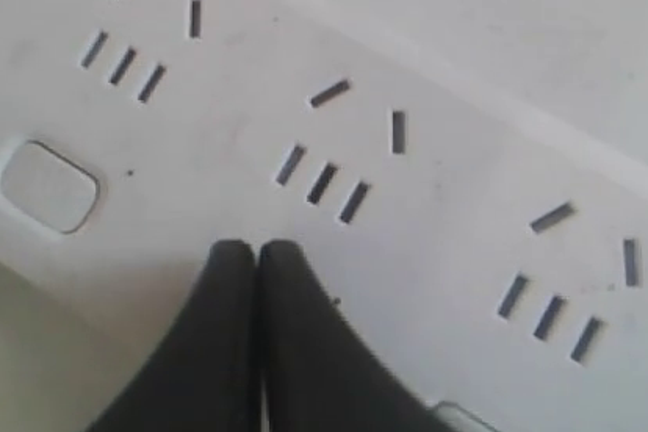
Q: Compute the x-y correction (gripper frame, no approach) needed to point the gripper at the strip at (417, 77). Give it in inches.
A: Go 1.2 in to the right and 1.5 in up.
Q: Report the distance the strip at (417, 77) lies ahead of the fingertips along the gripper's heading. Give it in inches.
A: I'd say 0.8 in.
